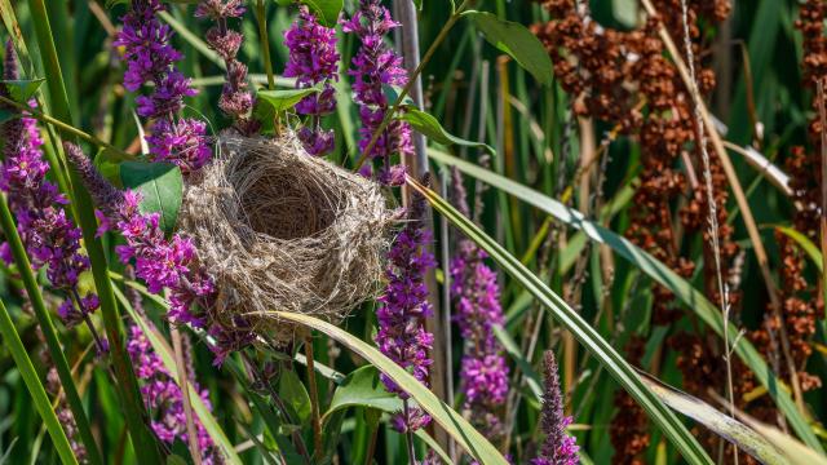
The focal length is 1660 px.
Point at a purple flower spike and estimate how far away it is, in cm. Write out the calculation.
Pixel: (407, 310)
Opposite edges: (405, 429), (418, 196)
Size in the image = sqrt((418 - 405)**2 + (429 - 196)**2) = 233 px
Real size ~ 9.0 cm
Distance = focal length * real size / size in the image = 1660 * 9.0 / 233 = 64.1 cm
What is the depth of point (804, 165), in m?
0.919
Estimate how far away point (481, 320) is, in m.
0.844
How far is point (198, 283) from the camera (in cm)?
59.1
